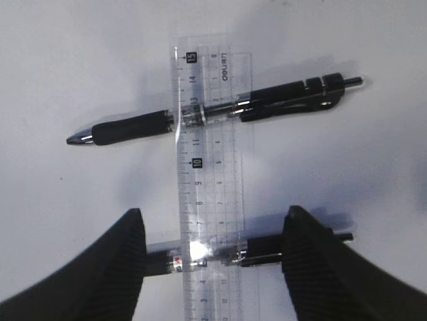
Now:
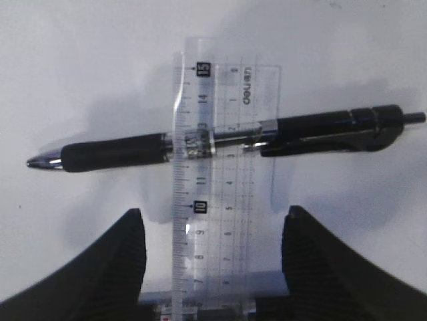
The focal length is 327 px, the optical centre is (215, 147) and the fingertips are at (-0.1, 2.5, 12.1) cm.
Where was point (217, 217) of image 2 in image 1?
[210, 169]
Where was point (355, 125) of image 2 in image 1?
[308, 91]
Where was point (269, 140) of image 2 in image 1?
[245, 107]
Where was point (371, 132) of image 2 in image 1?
[320, 95]
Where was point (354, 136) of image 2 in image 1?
[308, 99]
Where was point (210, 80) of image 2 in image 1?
[197, 65]
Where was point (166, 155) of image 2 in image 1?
[169, 126]
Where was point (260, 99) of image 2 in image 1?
[236, 77]
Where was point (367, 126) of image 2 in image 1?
[317, 91]
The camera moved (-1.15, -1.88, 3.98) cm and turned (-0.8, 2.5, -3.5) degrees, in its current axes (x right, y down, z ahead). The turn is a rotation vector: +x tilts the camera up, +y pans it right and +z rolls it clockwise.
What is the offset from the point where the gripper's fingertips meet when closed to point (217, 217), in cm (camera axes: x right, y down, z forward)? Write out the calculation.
Match in image 1: (210, 169)
Lens distortion: small
Corrected for the turn = (210, 169) rotated by (0.8, -2.5, 3.5) degrees = (195, 164)
Parallax in y = 164 - 217 = -53 px
Pixels from centre = 164 - 147 = 17 px
Depth = (focal length * move down - pixels from centre * move ahead) / parallax = (327 * (-1.88) - 17 * 3.98) / (-53) = (-614.76 - 67.66) / (-53) = -682.42 / (-53) = 12.9 cm
Right of the camera = (x - centre x) * depth / focal length = (217 - 215) * 12.9 / 327 = 0.1 cm
Down from the camera = (y - centre y) * depth / focal length = (217 - 147) * 12.9 / 327 = 2.8 cm
From the fingertips = (right, down, depth) - fingertips = (0.1, 2.8, 12.9) - (-0.1, 2.5, 12.1) = (0.2, 0.3, 0.8) cm
Would closing now pinch that exact spot? maybe
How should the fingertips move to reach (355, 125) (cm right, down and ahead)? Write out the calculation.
Match in image 1: (308, 91)
Lens distortion: small
Corrected for the turn = (308, 91) rotated by (0.8, -2.5, 3.5) degrees = (296, 92)
Parallax in x = 296 - 355 = -59 px
Pixels from centre = 296 - 215 = 81 px
Depth = (focal length * move right - pixels from centre * move ahead) / parallax = (327 * (-1.15) - 81 * 3.98) / (-59) = (-376.05 - 322.38) / (-59) = -698.43 / (-59) = 11.8 cm
Right of the camera = (x - centre x) * depth / focal length = (355 - 215) * 11.8 / 327 = 5.1 cm
Down from the camera = (y - centre y) * depth / focal length = (125 - 147) * 11.8 / 327 = -0.8 cm
From the fingertips = (right, down, depth) - fingertips = (5.1, -0.8, 11.8) - (-0.1, 2.5, 12.1) = (5.2, -3.3, -0.3) cm
Would closing now pinch that exact spot? no
